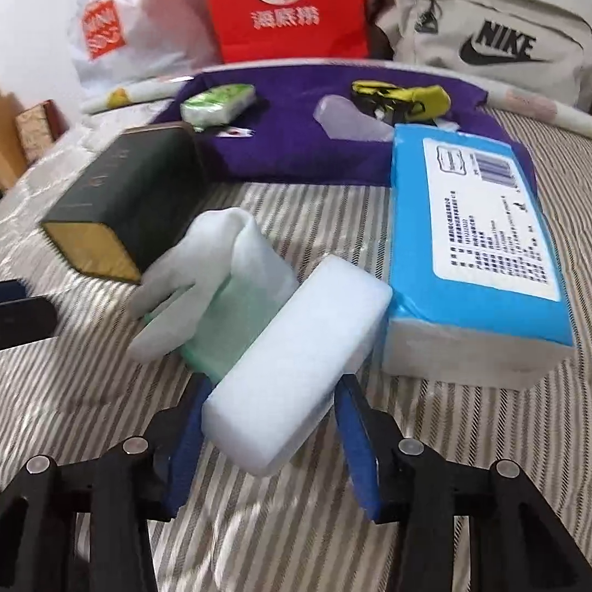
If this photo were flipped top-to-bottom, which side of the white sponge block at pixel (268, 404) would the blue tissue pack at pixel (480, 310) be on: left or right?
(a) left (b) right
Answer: (b)
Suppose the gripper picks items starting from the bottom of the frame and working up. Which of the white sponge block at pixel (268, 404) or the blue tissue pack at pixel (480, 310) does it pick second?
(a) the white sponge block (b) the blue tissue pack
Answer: (b)
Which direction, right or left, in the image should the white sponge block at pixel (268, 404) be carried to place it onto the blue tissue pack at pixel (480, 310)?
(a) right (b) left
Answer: (a)
